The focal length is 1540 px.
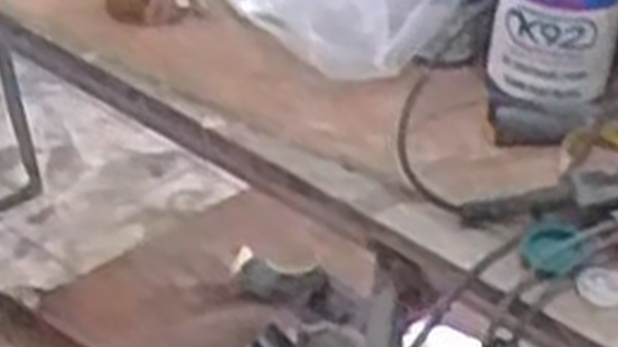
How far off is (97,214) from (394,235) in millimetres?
1152

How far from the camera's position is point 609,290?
1.063 meters

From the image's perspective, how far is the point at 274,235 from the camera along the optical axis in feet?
6.303

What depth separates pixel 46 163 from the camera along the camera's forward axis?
2362 mm

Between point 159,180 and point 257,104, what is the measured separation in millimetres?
1110

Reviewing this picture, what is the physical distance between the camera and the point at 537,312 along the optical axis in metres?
1.061

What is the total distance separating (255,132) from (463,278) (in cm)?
25.0

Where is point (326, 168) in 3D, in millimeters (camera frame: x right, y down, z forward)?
(14, -4, 1204)

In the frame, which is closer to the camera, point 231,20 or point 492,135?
point 492,135

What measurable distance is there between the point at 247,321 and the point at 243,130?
0.558 m

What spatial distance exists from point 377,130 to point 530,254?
0.648 ft

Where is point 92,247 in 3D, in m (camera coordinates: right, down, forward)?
(-0.301, 0.103, 2.189)

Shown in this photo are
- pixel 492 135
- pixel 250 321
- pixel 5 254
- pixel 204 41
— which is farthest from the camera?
pixel 5 254

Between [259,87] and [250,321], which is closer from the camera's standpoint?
[259,87]

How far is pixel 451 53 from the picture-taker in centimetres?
129.3

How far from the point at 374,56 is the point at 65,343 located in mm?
580

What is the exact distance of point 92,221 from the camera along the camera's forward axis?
2.216m

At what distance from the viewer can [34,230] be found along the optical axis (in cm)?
215.7

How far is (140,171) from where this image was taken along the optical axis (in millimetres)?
2379

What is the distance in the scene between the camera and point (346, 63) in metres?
1.286

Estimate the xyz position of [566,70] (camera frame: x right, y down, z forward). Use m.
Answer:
(0.208, -0.083, 1.231)

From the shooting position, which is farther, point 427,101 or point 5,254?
point 5,254

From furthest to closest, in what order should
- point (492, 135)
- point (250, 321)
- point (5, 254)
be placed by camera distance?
point (5, 254), point (250, 321), point (492, 135)
